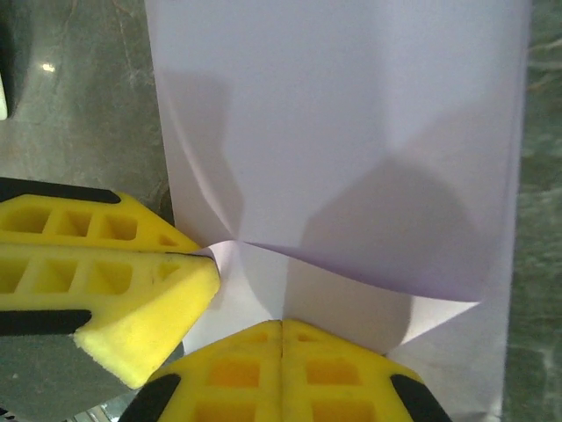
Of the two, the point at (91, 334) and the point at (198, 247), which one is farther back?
the point at (198, 247)
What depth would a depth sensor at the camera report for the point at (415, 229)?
2.6 inches
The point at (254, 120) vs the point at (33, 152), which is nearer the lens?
the point at (254, 120)
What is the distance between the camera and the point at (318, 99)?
3.0 inches
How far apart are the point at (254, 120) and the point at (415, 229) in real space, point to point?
1.9 inches
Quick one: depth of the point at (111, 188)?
6.0 inches
